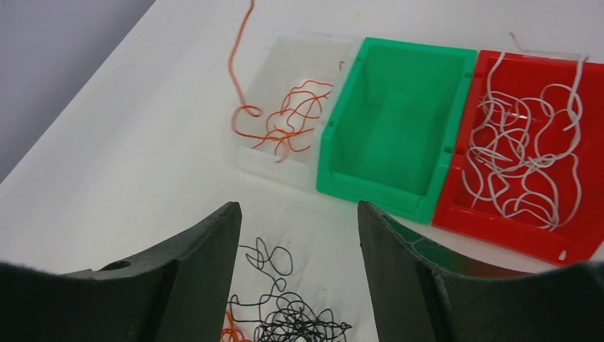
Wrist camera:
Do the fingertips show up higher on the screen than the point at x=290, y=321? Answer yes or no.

Yes.

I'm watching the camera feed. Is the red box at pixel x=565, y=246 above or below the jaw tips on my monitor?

Below.

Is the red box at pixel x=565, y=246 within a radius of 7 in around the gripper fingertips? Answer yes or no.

No.

